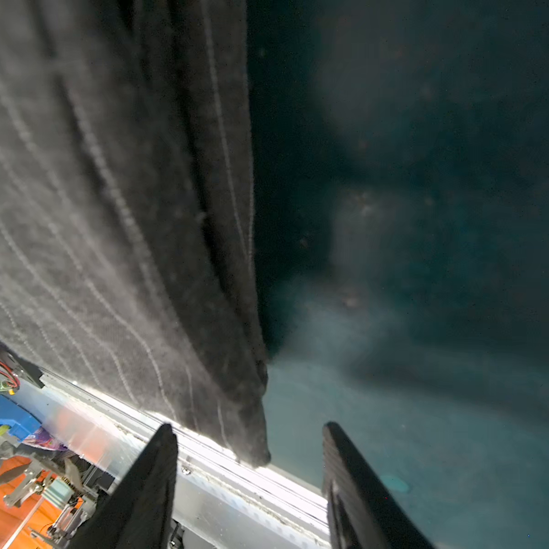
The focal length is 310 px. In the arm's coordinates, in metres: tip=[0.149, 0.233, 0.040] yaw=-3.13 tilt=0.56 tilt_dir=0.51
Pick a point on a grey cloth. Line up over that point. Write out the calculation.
Grey cloth: at (6, 99)
Spot straight below the gripper: (278, 357)
Gap right in the picture: about -0.036 m
Gap up in the picture: about 0.087 m
Picture right, in the arm's axes = (cos(yaw), sin(yaw)) = (cos(-3.13), sin(-3.13)) = (-1.000, -0.012)
Picture up, in the arm's axes = (-sin(yaw), cos(yaw)) = (0.012, -1.000)
Move = gap right * picture right + gap up * picture up = -0.036 * (-1.000, -0.012) + 0.087 * (0.012, -1.000) = (0.037, -0.087) m
New position = tip + move = (0.149, 0.233) + (0.037, -0.087) = (0.186, 0.146) m
Length of the move = sqrt(0.037^2 + (-0.087)^2) = 0.095 m
Lined up already (within 0.02 m)? 0.095 >= 0.02, so no
